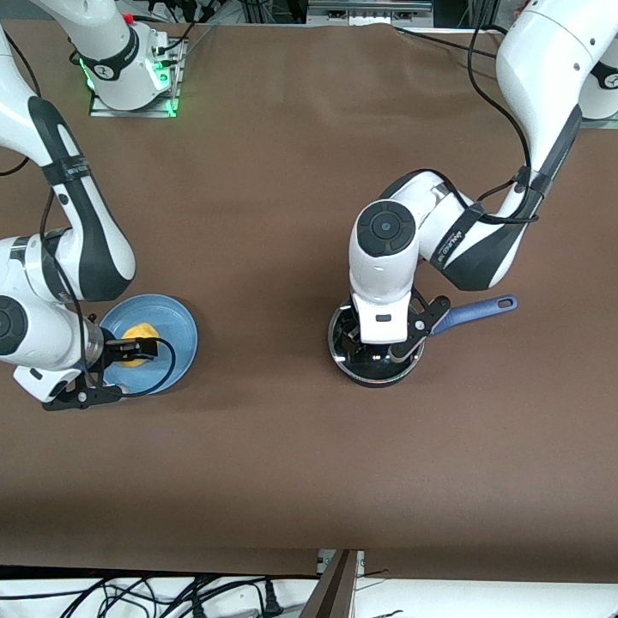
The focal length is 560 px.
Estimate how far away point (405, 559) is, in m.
0.963
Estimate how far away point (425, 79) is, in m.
1.266
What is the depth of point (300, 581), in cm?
95.1
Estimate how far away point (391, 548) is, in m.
0.967
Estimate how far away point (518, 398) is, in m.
1.052
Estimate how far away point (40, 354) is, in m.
0.699
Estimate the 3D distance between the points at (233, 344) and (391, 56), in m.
0.749
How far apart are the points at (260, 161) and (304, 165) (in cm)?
9.6
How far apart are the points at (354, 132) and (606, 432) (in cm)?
79.5
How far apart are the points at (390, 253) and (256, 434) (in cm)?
53.8
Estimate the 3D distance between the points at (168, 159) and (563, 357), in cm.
92.1
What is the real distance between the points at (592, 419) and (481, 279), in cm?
51.5
